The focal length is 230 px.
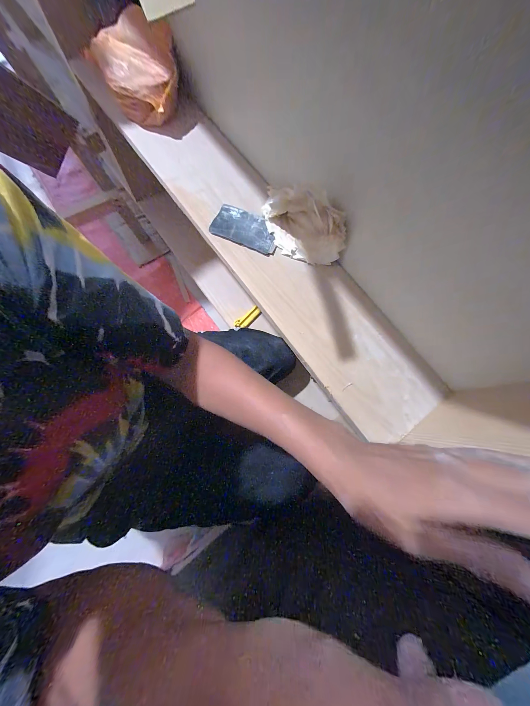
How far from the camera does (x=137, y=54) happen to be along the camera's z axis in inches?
15.54

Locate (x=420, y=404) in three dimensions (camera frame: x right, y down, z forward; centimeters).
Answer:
(23.3, 7.7, 34.0)

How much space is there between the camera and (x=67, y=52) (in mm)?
416

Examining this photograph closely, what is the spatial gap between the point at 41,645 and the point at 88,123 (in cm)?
87.9

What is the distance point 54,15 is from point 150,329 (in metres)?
0.612

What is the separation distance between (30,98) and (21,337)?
0.672 meters

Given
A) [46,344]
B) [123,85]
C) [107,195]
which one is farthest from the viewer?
[107,195]

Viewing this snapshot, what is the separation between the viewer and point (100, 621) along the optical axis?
18.5 cm

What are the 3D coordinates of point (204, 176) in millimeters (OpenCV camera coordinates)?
(-119, -346, 443)

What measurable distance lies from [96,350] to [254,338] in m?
0.374

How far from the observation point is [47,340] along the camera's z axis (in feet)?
0.668

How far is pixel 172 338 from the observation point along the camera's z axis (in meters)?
0.256

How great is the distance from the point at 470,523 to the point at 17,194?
0.348 m

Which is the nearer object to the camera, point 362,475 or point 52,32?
point 362,475

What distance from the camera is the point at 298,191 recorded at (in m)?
0.318

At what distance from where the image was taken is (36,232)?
0.159 m

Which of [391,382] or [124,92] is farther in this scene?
[124,92]

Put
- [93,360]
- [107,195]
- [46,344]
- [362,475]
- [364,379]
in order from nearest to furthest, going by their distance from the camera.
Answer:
[362,475] < [46,344] < [93,360] < [364,379] < [107,195]

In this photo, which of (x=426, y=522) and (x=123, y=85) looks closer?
(x=426, y=522)

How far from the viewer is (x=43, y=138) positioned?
0.545m

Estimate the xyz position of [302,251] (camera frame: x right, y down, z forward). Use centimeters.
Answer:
(6.6, -17.6, 39.2)

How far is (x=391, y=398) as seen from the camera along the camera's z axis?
0.339m

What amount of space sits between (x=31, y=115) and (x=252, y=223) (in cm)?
59.2
